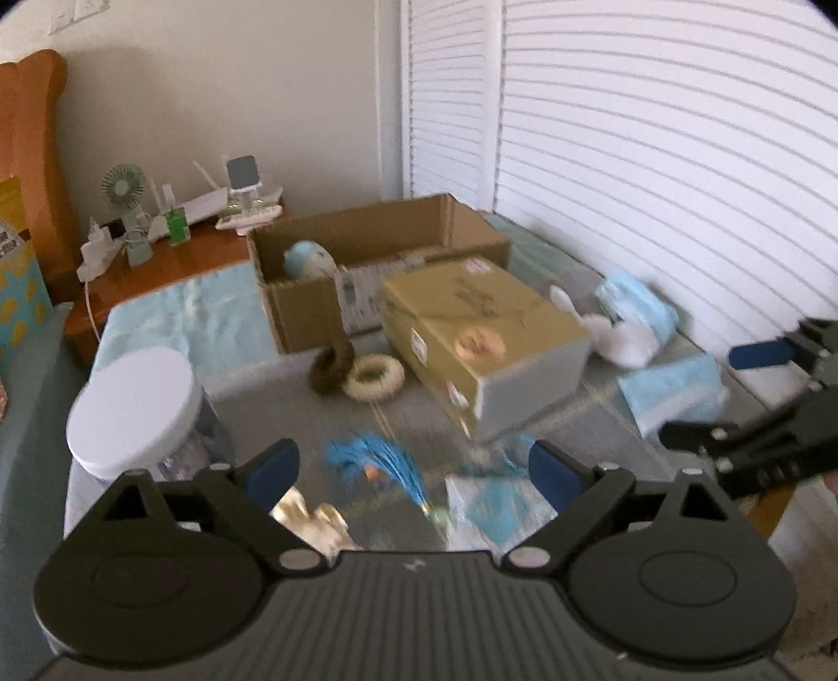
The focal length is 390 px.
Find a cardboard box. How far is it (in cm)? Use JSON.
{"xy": [493, 348], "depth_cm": 22.5}
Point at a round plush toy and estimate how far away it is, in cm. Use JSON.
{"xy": [307, 259], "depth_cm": 34.2}
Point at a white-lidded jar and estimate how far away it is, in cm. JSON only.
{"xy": [144, 412], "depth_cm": 17.6}
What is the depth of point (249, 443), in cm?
24.7
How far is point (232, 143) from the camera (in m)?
0.770
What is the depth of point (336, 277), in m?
0.289
